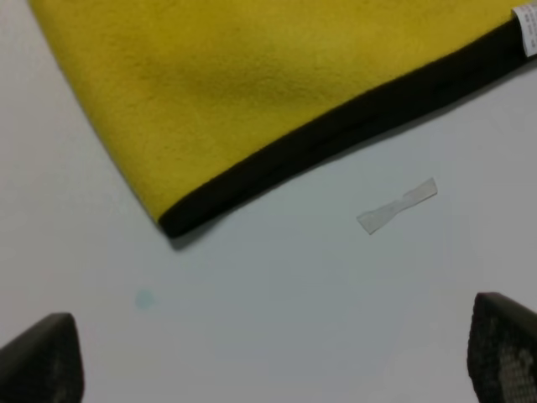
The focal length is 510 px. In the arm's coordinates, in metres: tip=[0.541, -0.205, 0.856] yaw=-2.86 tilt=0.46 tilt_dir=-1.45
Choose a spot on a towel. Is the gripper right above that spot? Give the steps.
Towel: pixel (213, 100)
Going straight down, the gripper lands at: (249, 285)
Error right in the picture ≈ -0.016 m
Error up in the picture ≈ 0.078 m
Picture right, in the arm's axes = (cos(yaw), sin(yaw)) = (cos(-2.86), sin(-2.86)) = (-0.961, -0.278)
Picture up, in the arm's axes = (-sin(yaw), cos(yaw)) = (0.278, -0.961)
Move = error right · picture right + error up · picture up = -0.016 · (-0.961, -0.278) + 0.078 · (0.278, -0.961) = (0.037, -0.071) m
Target = tip + move = (0.541, -0.205) + (0.037, -0.071) = (0.578, -0.276) m
Length of the move = √(0.037² + (-0.071)²) = 0.080 m
Lined up (within 0.02 m)? 0.080 ≥ 0.02, so no
